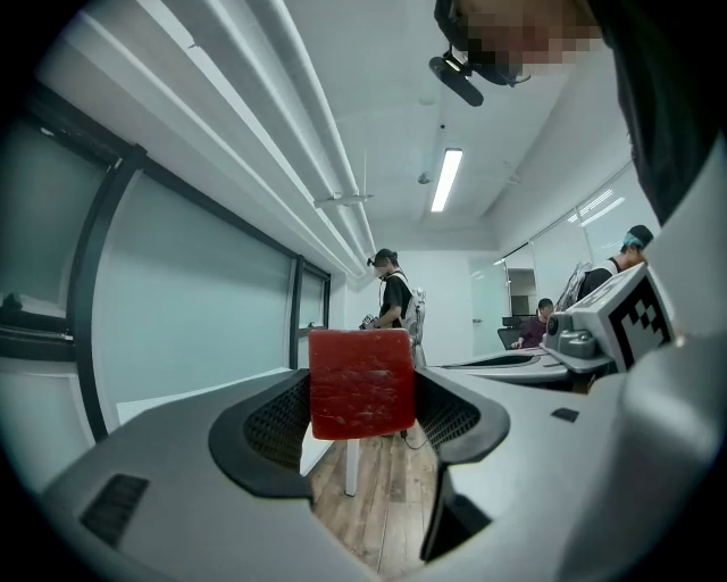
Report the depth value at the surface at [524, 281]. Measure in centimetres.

280.6 centimetres

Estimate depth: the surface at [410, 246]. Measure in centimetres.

331.7 centimetres

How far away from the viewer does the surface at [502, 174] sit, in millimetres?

1902 millimetres

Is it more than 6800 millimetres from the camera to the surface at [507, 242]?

no

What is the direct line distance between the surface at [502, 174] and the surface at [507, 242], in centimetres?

137.6 centimetres

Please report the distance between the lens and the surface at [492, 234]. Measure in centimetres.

311.0 centimetres

